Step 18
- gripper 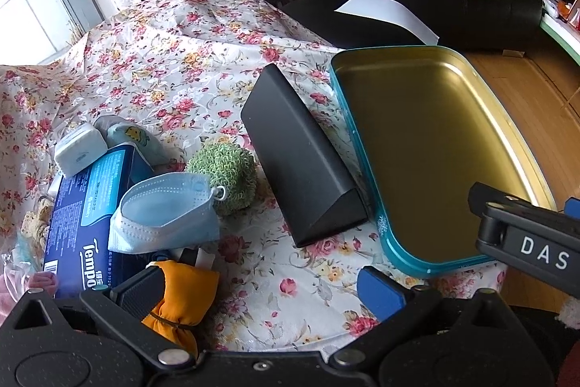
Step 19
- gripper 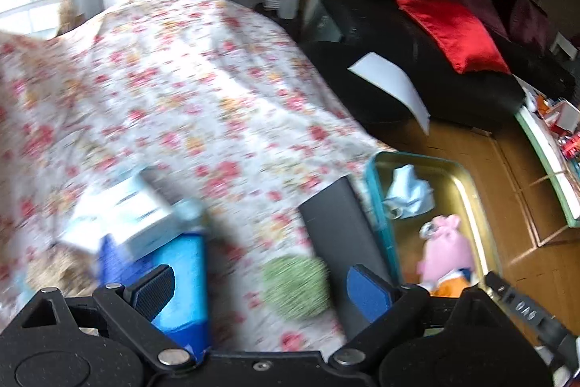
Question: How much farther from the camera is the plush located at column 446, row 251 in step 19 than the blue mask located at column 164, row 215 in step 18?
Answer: 12.1 centimeters

